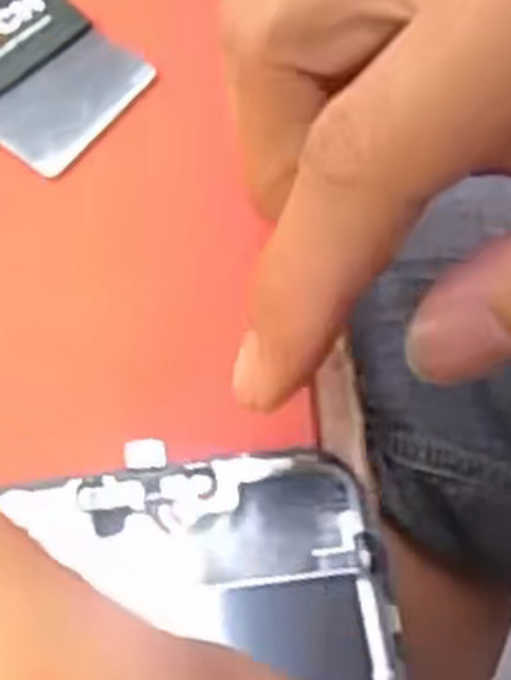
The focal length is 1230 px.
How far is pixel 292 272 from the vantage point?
0.185m

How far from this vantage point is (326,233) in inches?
7.06

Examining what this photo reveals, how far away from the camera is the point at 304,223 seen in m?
0.181

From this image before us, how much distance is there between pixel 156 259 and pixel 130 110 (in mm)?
37

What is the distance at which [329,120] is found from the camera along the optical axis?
17.7cm

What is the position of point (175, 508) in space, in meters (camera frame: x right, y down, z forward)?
(-0.014, 0.029, 0.222)

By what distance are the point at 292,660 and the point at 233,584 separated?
1.5 cm

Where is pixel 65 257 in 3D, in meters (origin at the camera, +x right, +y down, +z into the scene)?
(-0.039, -0.017, 0.248)

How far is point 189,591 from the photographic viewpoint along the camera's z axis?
0.710 ft

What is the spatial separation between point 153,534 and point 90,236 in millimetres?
64

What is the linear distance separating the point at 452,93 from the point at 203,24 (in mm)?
118

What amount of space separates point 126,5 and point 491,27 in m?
0.131

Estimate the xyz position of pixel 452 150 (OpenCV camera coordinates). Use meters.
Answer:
(0.027, -0.026, 0.172)

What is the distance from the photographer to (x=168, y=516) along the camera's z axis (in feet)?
0.727

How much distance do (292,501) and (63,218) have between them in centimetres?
7.5

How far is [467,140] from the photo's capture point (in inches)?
6.76

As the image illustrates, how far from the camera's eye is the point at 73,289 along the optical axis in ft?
0.804

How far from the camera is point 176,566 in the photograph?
0.715 feet
